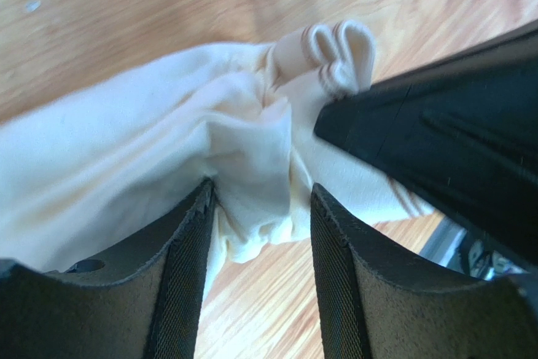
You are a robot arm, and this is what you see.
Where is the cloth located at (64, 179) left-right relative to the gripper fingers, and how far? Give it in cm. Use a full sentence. For the fingers to line up with the cloth located at (64, 179), the hand should shift 5.6 centimetres left.
